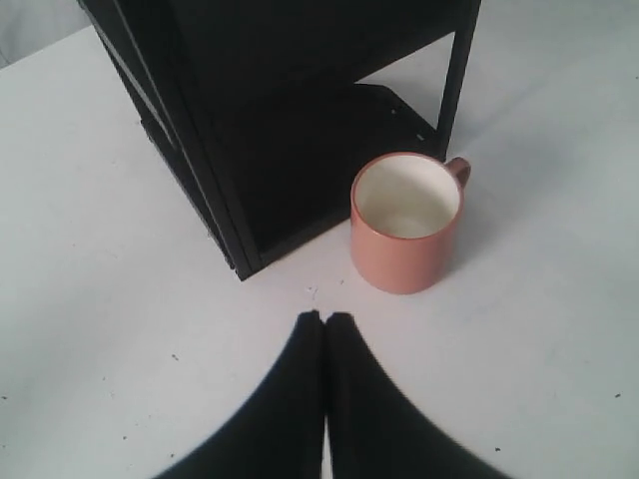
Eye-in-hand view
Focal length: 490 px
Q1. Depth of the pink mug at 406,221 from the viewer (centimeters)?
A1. Estimated at 44.5 centimeters.

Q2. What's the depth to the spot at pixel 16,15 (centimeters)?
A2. I'd say 64.0 centimeters.

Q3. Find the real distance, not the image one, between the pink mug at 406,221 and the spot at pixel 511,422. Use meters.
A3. About 0.180 meters.

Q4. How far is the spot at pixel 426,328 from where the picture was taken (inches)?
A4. 15.3 inches, roughly.

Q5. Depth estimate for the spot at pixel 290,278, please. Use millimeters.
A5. I'd say 427 millimeters.

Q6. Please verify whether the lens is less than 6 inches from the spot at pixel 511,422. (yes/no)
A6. No.

